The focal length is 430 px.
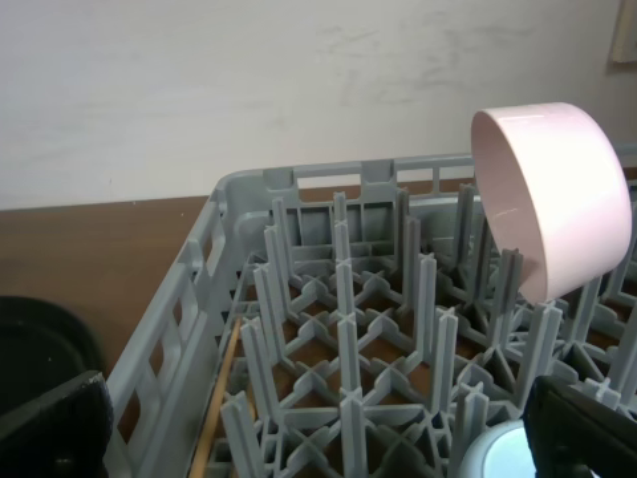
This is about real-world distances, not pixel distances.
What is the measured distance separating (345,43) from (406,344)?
39.4 centimetres

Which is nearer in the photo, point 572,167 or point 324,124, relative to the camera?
point 572,167

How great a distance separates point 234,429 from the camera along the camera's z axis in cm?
19.6

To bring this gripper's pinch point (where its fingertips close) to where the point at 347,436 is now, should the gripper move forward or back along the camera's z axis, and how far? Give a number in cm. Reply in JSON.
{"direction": "forward", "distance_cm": 13.6}

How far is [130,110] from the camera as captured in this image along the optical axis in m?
0.592

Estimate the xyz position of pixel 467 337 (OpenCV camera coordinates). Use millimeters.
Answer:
(116, 77, 337)

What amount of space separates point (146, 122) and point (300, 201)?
307 mm

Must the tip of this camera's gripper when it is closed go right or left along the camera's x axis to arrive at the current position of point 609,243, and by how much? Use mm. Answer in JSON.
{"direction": "right", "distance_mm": 149}

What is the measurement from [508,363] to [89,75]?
1.972 ft

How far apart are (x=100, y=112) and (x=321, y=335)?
0.472 metres

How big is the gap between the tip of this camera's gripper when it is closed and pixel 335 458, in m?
0.184

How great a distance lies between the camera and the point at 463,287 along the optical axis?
388mm

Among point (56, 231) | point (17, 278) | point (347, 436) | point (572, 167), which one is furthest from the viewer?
point (56, 231)

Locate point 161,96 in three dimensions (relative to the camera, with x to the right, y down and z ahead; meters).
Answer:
(-0.215, -0.195, 0.582)

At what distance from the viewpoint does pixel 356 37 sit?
541 millimetres

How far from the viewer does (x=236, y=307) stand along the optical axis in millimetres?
380

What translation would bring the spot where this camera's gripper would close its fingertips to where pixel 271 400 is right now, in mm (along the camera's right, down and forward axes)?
(-28, 66, 172)

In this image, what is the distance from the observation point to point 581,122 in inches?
8.71

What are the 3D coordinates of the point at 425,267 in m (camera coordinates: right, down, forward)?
(0.069, 0.018, 0.279)

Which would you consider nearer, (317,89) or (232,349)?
(232,349)

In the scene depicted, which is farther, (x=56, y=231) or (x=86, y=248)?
(x=56, y=231)

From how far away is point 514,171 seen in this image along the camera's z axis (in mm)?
217

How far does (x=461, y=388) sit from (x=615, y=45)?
1.658ft

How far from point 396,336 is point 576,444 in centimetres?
26.2

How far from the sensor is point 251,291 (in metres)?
0.412

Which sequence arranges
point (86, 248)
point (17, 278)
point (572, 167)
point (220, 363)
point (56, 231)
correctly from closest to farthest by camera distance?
point (572, 167), point (220, 363), point (17, 278), point (86, 248), point (56, 231)

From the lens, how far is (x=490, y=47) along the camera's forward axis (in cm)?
54.2
